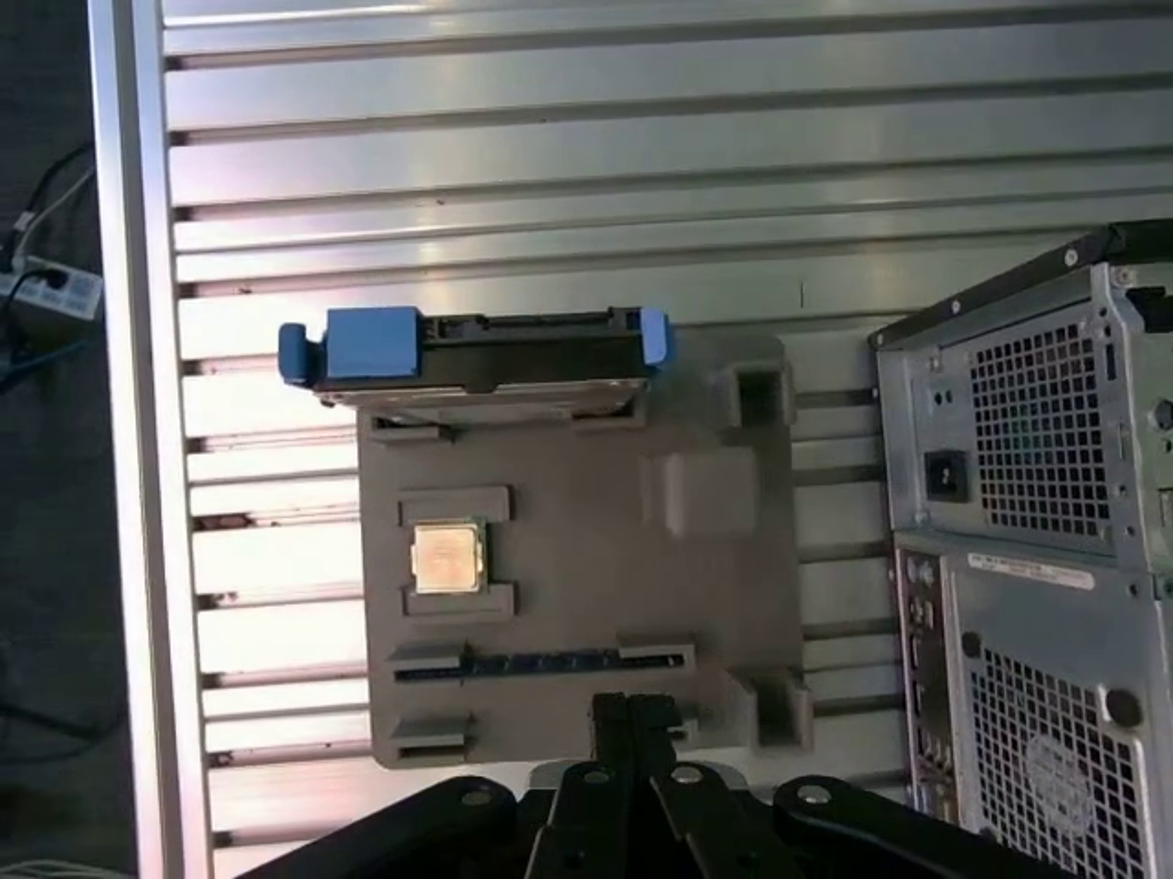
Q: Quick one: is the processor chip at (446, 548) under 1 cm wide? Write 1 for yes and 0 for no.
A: 0
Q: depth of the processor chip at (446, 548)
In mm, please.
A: 349 mm from the camera.
